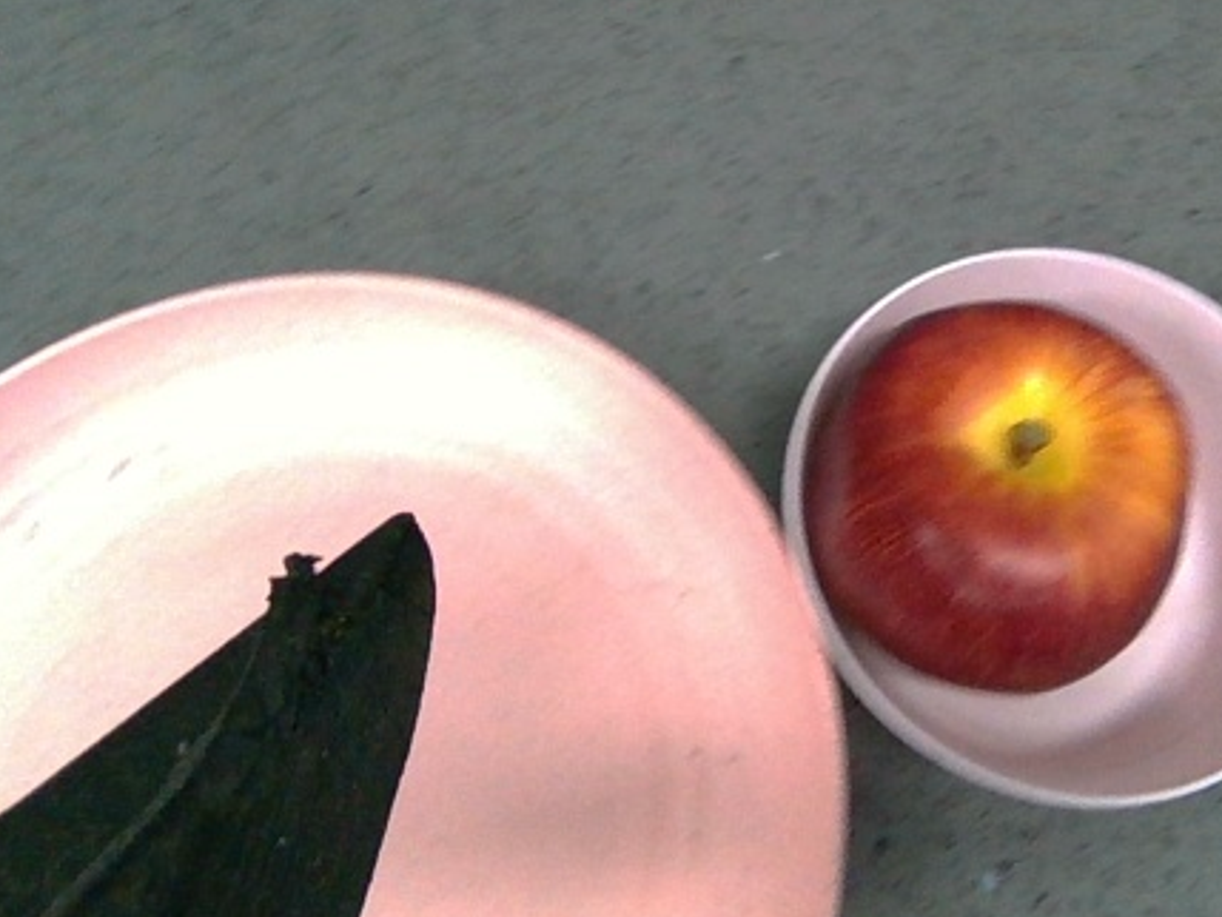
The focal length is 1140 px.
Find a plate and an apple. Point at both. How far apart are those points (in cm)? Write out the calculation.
Plate: at (619, 824), depth ≈ 24.0 cm
Apple: at (998, 468), depth ≈ 21.5 cm
Gap across the image ≈ 10.9 cm
Depth gap = 24.0 − 21.5 = 2.5 cm
Total distance = √(gap across the image² + depth gap²) = √(10.9² + 2.5²) = 11.2 cm
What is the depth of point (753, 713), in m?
0.242
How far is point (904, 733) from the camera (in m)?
0.219
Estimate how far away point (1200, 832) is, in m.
0.256
